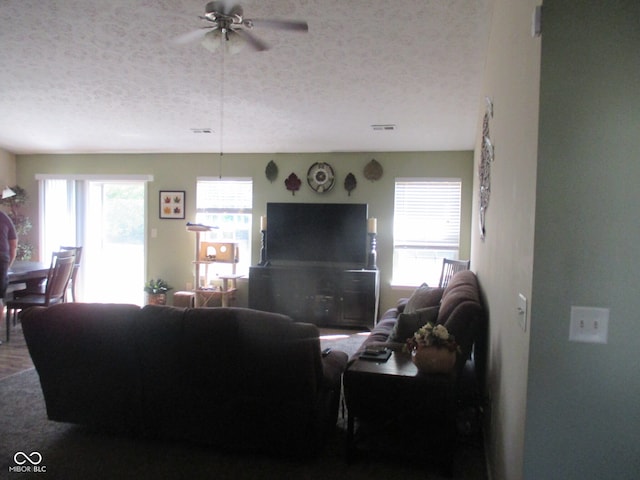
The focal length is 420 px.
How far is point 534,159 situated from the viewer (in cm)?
132

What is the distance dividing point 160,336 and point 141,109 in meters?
3.46

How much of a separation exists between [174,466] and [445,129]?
4.30 m

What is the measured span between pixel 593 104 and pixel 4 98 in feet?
18.8

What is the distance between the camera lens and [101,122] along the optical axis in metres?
5.38

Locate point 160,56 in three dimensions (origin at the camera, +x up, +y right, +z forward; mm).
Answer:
(1568, -1363, 3609)

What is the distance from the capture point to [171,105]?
4699 millimetres

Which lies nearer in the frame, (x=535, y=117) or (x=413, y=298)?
(x=535, y=117)

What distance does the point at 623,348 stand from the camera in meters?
1.25

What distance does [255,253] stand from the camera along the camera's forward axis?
6.38 m

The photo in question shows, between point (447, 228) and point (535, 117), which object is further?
point (447, 228)

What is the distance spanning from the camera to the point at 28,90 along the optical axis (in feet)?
14.8

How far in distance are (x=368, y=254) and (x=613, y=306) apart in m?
4.56

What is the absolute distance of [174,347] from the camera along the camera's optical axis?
228 cm

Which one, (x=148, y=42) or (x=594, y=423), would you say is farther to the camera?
(x=148, y=42)

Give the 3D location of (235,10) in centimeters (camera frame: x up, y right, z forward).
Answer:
(134, -49, 247)

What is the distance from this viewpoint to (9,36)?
11.1ft

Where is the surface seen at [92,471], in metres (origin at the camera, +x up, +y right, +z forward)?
(-1.23, -1.21, 2.25)

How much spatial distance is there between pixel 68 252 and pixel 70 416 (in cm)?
310

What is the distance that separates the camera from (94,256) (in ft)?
23.2

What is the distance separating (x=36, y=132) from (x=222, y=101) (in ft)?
10.7

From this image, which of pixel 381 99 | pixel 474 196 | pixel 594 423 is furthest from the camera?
pixel 474 196

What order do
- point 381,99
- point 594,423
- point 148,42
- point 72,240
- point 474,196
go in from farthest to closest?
point 72,240
point 474,196
point 381,99
point 148,42
point 594,423
